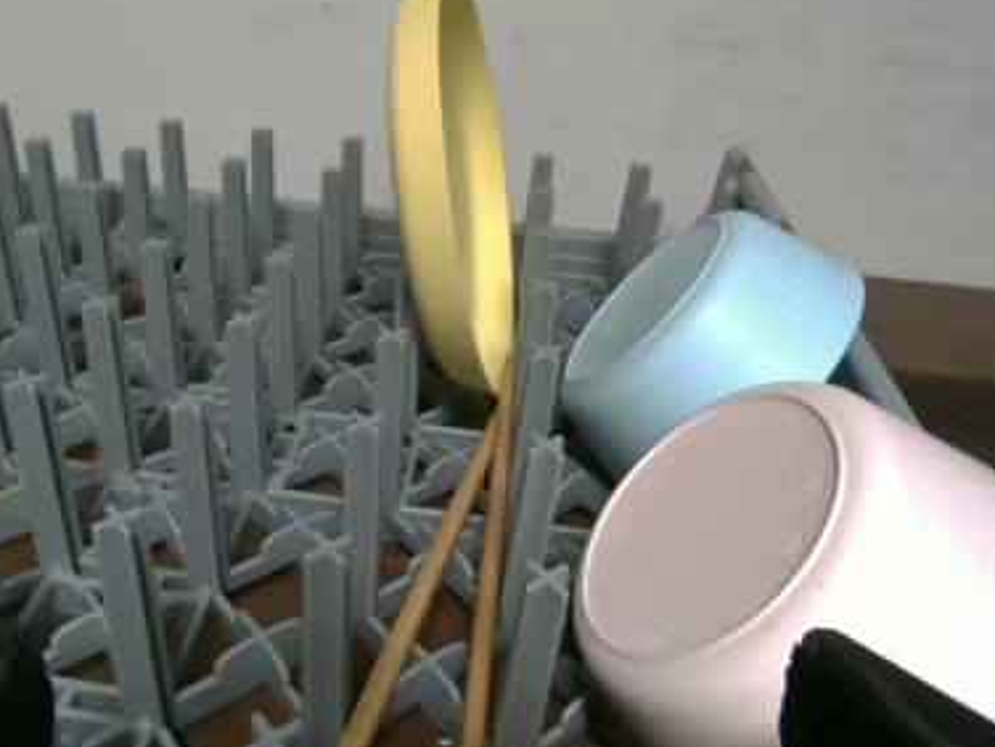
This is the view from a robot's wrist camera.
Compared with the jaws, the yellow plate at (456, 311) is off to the right.
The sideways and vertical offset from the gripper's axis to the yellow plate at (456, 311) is 19 mm to the right and 46 mm down.
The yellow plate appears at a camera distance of 316 mm.
